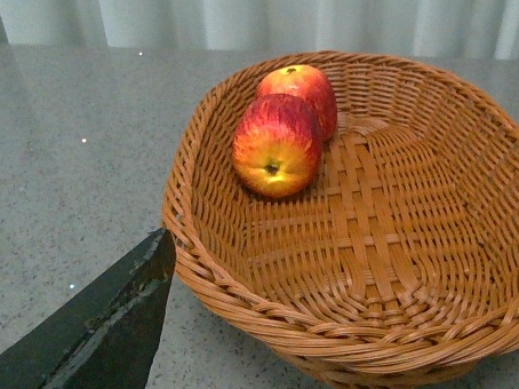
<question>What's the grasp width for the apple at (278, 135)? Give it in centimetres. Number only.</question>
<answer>6.3</answer>
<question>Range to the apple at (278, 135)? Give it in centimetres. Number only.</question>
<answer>31.0</answer>
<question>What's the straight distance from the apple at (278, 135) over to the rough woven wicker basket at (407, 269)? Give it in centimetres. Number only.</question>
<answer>12.0</answer>
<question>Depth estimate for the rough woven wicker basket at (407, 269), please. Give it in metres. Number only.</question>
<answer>0.281</answer>
